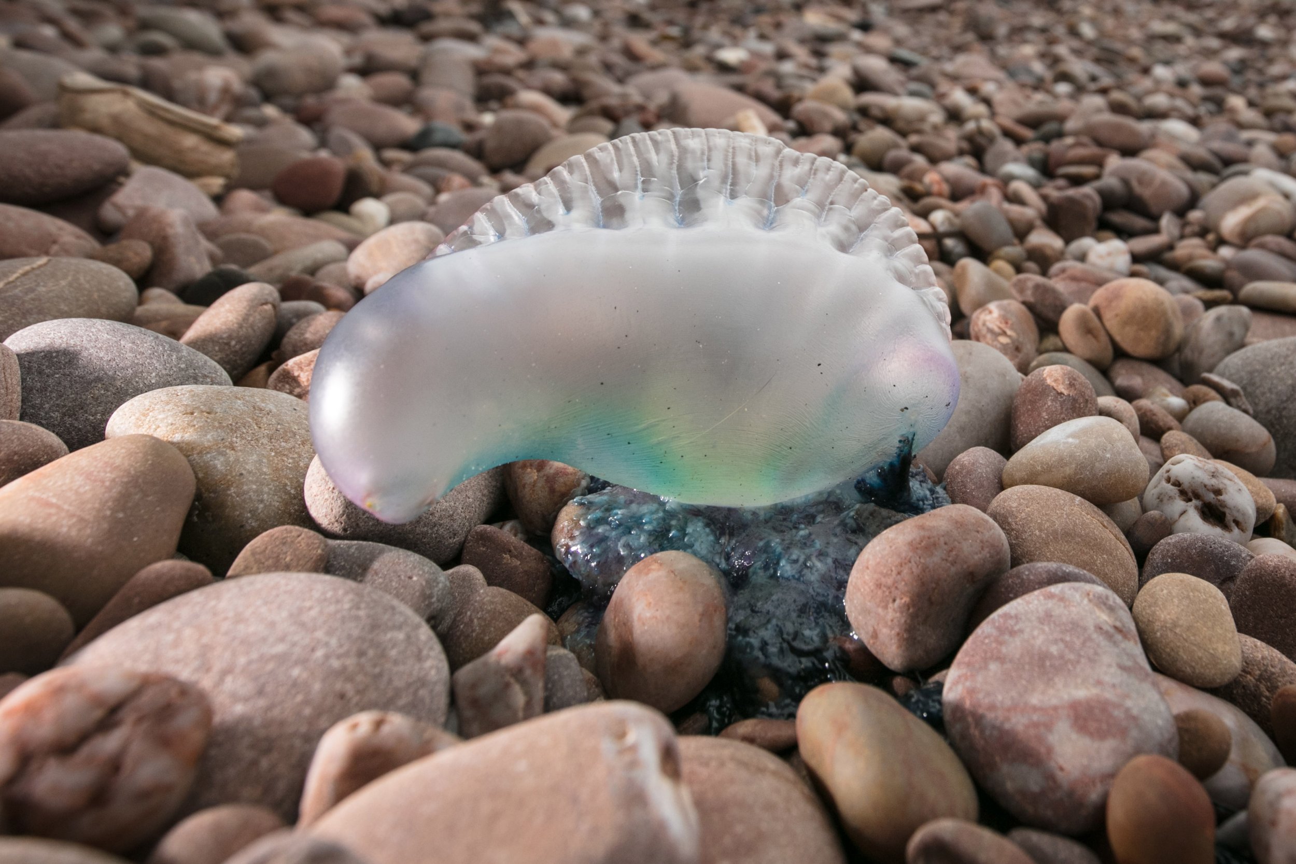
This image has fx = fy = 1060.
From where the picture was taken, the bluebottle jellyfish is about 26.4 centimeters away.
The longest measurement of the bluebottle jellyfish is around 16.1 centimeters.
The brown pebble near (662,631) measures 3.0 centimeters across.
